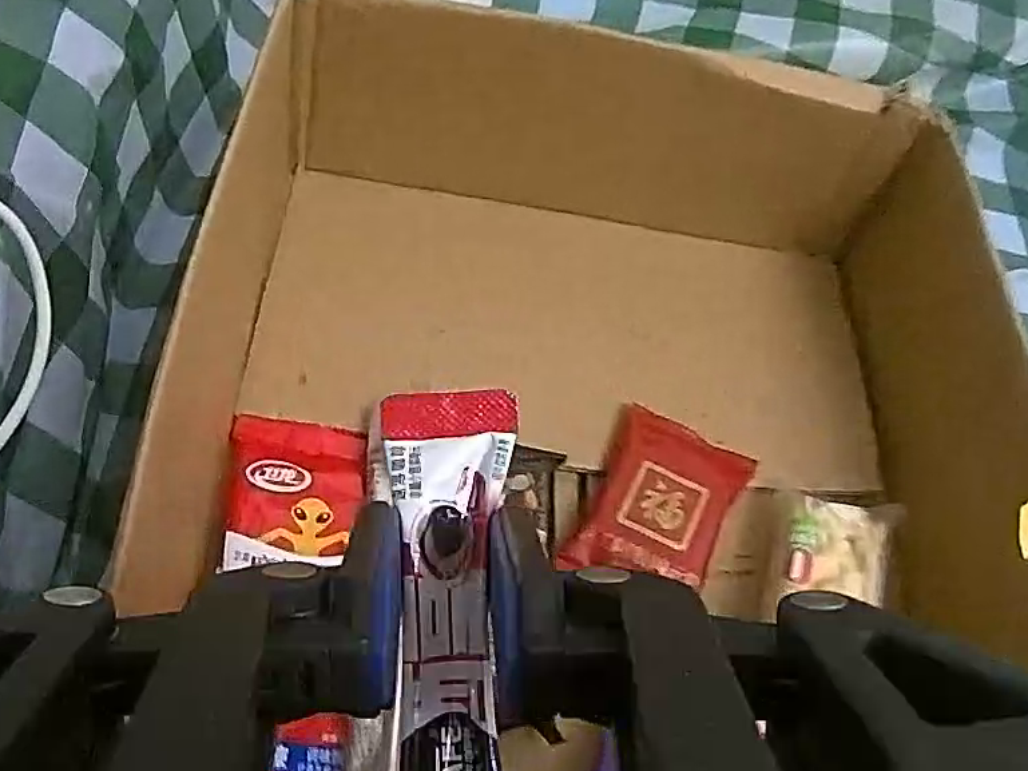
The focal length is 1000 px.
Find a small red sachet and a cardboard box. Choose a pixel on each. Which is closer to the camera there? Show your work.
Small red sachet: pixel (666, 493), depth ≈ 35.6 cm
Cardboard box: pixel (584, 222), depth ≈ 45.0 cm
Compare the depths: 35.6 < 45.0
Answer: small red sachet
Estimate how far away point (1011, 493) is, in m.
0.296
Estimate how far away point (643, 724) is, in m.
0.072
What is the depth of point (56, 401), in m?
0.337
